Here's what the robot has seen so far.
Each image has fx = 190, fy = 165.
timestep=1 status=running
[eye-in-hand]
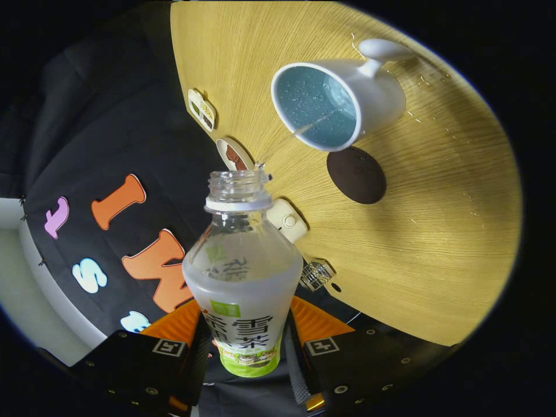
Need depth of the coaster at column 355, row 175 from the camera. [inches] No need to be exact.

10

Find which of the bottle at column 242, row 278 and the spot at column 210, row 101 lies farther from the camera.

spot at column 210, row 101

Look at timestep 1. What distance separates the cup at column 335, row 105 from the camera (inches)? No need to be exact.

6

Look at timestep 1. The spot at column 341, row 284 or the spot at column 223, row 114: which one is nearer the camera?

spot at column 223, row 114

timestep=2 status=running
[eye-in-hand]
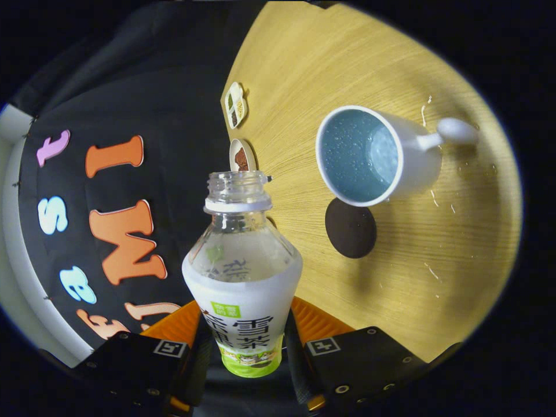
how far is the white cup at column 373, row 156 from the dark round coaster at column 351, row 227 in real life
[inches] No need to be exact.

5

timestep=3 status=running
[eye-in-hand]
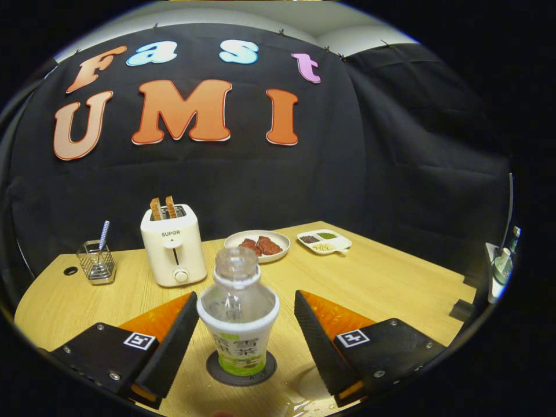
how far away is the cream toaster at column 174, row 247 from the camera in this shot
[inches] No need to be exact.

12

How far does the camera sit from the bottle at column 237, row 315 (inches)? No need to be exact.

4

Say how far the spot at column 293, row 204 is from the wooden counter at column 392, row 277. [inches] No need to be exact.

20

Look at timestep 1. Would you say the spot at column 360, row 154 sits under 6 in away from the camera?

No.

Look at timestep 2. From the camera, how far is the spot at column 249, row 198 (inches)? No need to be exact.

3

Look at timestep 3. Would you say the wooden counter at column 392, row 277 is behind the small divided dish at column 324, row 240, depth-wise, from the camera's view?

No.

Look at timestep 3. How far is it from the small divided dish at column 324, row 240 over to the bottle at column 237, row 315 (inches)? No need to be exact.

21

